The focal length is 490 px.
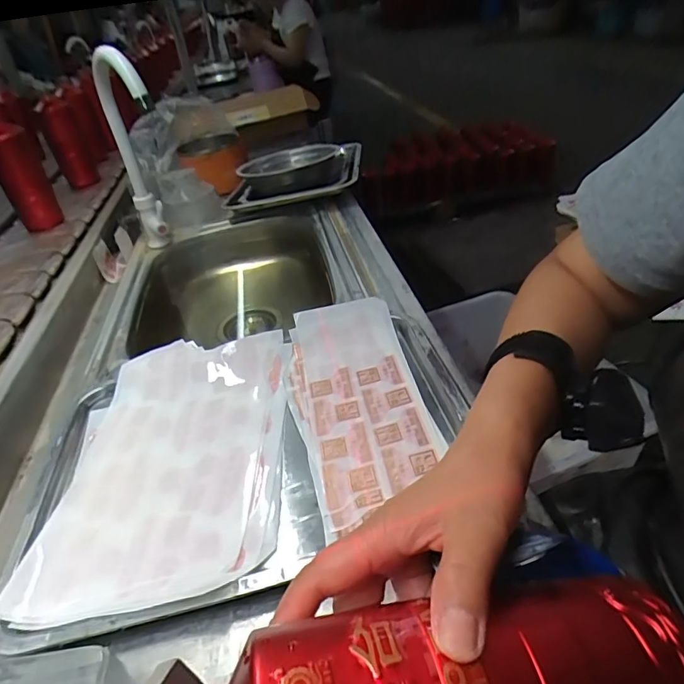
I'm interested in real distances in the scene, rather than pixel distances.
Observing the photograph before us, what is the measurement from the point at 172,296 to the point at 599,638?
0.859 meters

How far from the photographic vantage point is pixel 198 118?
40.63 inches

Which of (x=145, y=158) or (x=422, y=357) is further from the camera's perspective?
(x=145, y=158)

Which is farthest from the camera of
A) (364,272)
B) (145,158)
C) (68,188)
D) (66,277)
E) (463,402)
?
(68,188)

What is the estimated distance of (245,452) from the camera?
44.7 centimetres

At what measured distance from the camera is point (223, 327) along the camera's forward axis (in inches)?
28.61

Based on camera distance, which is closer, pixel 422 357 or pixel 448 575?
pixel 448 575

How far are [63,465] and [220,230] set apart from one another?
0.552 metres

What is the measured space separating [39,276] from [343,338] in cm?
54.8

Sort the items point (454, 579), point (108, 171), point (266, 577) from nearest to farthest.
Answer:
point (454, 579) < point (266, 577) < point (108, 171)

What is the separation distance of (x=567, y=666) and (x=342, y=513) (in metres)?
0.197

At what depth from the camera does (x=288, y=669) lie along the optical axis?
17.5 centimetres

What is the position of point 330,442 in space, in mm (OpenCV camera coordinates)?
(-10, 90, 437)

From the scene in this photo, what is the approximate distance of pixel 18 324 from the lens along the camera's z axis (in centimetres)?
67.5

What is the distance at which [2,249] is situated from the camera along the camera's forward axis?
890mm

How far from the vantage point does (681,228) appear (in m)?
0.275

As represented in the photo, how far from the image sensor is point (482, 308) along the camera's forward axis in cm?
134.8

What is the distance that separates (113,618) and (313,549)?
0.456 ft

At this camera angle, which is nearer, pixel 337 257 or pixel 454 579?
pixel 454 579

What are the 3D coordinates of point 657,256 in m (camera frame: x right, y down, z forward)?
(0.192, -0.052, 0.298)

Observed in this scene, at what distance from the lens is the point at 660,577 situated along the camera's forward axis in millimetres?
310

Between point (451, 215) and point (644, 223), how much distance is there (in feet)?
7.063

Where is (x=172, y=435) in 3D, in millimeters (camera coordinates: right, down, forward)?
(-167, 92, 483)
